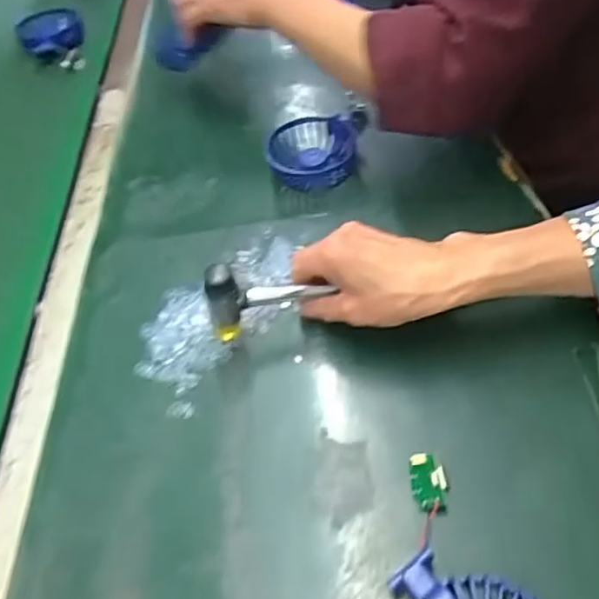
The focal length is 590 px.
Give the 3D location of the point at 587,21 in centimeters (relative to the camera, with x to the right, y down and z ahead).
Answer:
(24.9, -24.0, 46.7)

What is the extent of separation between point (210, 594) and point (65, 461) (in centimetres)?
13.7

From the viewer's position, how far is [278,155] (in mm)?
574

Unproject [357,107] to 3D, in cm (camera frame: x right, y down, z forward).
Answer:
(6.4, -21.0, 62.4)

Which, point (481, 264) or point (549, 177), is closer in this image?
point (481, 264)

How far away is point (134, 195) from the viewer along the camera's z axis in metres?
0.592

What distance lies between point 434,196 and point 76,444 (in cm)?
38.8

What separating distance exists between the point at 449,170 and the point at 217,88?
0.311 meters

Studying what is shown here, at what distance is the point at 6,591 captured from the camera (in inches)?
15.05

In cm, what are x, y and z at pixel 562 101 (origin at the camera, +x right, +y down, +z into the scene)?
(25.3, -19.1, 53.1)

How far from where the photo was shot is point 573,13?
1.480 ft

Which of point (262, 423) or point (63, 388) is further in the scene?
point (63, 388)

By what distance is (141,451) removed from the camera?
1.375 ft

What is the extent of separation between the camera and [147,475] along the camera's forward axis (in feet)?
1.339

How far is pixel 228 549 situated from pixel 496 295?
0.761ft

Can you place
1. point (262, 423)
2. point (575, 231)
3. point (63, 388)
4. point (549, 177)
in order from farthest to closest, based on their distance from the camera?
point (549, 177), point (63, 388), point (262, 423), point (575, 231)

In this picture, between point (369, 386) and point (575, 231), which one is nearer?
point (575, 231)

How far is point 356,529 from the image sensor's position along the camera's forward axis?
1.213 feet

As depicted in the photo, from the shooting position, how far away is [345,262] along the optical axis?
1.295 ft

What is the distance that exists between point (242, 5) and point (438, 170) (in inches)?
9.91

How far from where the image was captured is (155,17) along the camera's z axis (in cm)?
62.9

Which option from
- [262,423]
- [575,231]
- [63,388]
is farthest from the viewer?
[63,388]

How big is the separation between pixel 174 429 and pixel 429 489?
178 millimetres
